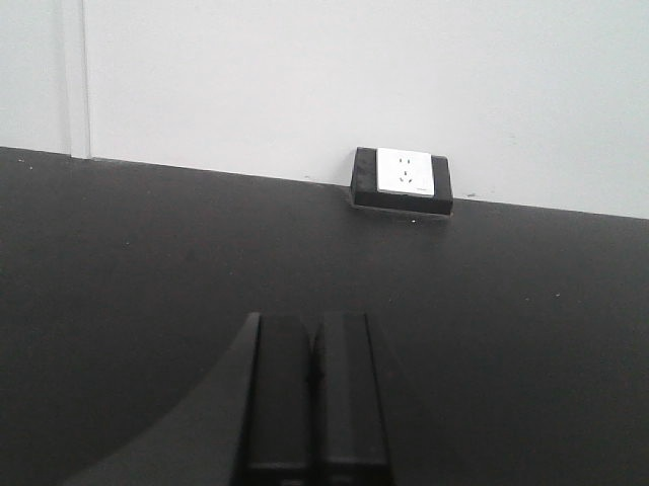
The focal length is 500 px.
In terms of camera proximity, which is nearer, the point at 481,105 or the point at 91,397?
the point at 91,397

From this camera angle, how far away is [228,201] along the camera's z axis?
691 mm

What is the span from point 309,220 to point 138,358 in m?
0.338

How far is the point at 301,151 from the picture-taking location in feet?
2.627

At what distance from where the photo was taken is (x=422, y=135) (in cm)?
79.0

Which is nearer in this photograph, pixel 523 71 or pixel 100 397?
pixel 100 397

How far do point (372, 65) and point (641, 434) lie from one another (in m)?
0.566

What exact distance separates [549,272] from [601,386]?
0.702 feet

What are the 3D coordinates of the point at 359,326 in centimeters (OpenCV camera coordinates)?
(1.0, 2.3, 10.9)

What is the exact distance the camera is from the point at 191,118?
780 millimetres

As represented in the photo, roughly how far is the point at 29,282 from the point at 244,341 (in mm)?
415

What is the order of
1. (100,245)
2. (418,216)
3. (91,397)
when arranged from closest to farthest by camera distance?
(91,397)
(100,245)
(418,216)

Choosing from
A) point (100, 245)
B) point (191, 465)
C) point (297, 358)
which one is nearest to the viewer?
point (191, 465)

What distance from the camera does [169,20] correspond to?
0.723 m

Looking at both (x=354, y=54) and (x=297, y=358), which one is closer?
(x=297, y=358)

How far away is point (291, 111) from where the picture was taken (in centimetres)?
77.5

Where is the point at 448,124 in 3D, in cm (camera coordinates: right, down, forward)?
(21.3, -15.4, 78.3)

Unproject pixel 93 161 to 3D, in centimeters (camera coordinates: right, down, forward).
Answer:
(-33.7, -9.5, 78.1)

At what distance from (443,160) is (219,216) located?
0.367 metres

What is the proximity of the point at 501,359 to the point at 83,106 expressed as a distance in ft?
2.226

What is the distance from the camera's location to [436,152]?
0.801 m

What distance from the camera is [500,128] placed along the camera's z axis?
30.92 inches

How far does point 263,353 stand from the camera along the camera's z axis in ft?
0.332
